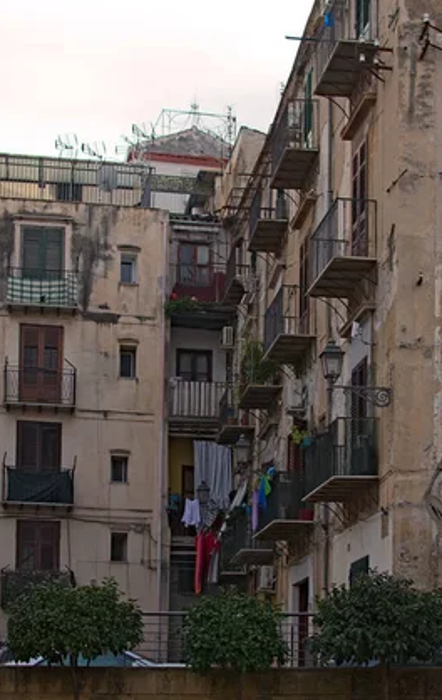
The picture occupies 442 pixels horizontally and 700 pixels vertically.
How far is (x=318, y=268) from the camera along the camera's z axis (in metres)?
29.6

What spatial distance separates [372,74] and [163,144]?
32.4 m

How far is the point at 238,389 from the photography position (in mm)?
42472

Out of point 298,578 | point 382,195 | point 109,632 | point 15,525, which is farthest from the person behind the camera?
point 15,525

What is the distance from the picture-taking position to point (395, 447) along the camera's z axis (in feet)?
85.4

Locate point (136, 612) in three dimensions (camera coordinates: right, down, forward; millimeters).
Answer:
(-1125, 3489, 22733)

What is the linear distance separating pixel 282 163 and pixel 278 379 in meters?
5.58

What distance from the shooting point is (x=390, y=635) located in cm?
2160

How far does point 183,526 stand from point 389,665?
2557cm

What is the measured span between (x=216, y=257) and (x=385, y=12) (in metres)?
21.7

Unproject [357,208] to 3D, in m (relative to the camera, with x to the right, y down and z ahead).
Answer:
(2.29, -2.38, 28.83)

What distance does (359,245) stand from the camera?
2832cm

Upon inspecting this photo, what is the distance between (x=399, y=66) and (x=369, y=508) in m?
7.03

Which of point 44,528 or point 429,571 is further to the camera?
point 44,528

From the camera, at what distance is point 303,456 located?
1256 inches

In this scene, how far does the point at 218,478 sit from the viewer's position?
46.5 m

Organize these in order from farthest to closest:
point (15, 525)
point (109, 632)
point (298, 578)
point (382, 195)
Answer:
1. point (15, 525)
2. point (298, 578)
3. point (382, 195)
4. point (109, 632)

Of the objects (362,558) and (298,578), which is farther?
(298,578)

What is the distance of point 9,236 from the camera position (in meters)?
47.2

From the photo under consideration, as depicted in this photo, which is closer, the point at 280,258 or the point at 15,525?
the point at 280,258

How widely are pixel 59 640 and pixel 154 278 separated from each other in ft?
87.6

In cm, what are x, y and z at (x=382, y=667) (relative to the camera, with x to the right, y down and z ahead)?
(210, 413, 2228)

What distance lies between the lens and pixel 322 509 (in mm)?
31166
